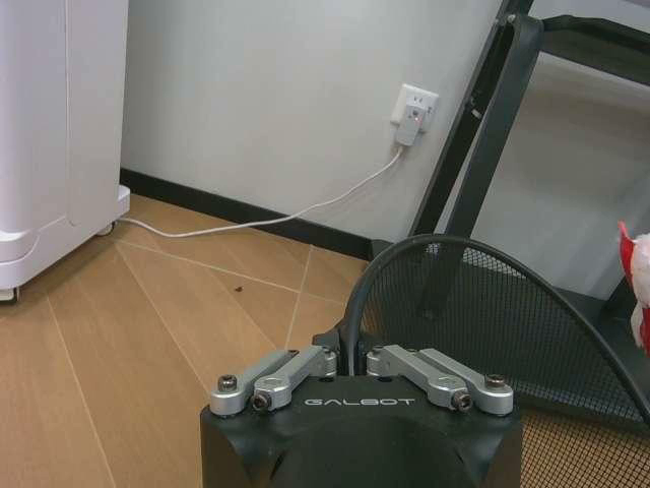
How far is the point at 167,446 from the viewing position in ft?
1.57

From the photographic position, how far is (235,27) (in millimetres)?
855

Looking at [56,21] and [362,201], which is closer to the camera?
[56,21]

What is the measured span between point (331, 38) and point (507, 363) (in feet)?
2.40

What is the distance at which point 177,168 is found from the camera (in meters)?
1.01

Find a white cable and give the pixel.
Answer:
(273, 222)

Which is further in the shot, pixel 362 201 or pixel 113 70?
pixel 362 201

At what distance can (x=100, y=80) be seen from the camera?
610 mm

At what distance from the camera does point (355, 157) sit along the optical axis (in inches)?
37.56

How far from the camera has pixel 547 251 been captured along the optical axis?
102.0 centimetres

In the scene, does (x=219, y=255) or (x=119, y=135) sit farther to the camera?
(x=219, y=255)

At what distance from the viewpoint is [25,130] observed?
0.49 metres

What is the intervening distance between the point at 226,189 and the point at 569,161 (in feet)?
2.70

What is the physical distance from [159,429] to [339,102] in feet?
2.40

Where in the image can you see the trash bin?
[477,305]

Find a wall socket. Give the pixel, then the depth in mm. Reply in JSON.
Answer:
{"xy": [413, 106], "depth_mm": 868}

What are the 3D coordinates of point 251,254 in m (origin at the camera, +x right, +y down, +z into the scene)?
(-0.173, 0.010, 0.933)

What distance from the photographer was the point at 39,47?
0.47m

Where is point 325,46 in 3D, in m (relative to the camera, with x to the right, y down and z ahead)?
(0.000, -0.438, 0.856)

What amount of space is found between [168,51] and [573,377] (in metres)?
1.05
